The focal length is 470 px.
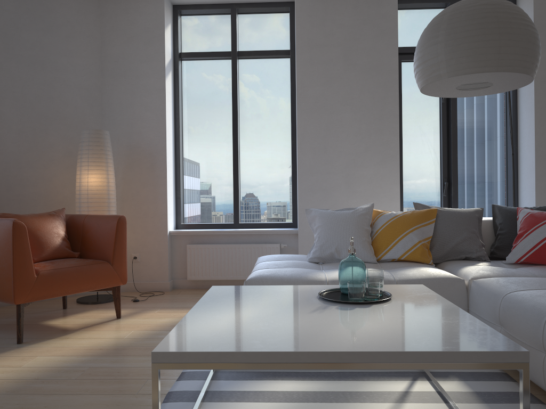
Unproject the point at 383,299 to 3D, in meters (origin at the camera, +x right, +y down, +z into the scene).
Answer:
(0.49, 0.42, 2.08)

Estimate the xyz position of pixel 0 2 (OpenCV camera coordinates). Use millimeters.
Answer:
(-2376, -1762, 4128)

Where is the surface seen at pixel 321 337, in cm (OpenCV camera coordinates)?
(15, 43, 151)

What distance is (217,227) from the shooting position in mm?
5042

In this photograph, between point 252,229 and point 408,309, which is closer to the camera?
point 408,309

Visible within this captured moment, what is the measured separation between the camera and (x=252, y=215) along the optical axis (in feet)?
16.9

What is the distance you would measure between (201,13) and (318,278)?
11.7ft

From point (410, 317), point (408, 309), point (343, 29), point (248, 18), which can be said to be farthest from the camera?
point (248, 18)

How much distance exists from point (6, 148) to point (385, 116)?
3.50 m

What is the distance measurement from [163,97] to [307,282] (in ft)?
8.99

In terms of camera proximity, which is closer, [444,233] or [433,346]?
[433,346]

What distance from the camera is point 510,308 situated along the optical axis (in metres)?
2.27

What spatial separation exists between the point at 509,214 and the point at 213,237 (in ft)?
8.97

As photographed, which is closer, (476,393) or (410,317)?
(410,317)

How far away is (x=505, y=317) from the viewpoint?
2316 mm

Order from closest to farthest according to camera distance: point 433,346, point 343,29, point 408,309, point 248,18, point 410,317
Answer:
point 433,346 → point 410,317 → point 408,309 → point 343,29 → point 248,18

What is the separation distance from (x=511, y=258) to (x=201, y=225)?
118 inches

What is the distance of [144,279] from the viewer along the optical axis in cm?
473

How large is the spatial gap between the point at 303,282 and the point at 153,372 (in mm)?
1558

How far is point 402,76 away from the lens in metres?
5.08

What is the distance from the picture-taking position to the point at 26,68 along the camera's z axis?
4.27 m

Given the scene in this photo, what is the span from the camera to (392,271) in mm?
3036

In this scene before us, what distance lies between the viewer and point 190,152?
17.0ft
